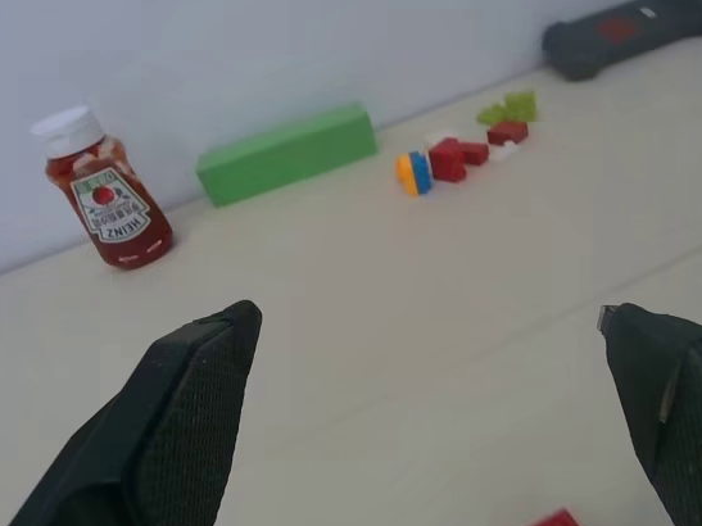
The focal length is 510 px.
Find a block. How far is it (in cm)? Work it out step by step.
Location: (291, 153)
Opposite edges: (201, 183), (372, 126)
Span in pixels = sqrt((372 - 201)^2 + (183 - 126)^2) = 180 px
Physical span ≈ 20.4 cm
Distance = focal length * physical span / span in pixels = 510 * 20.4 / 180 = 57.8 cm
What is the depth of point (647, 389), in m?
0.083
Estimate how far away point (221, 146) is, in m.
0.600
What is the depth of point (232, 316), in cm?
9.3
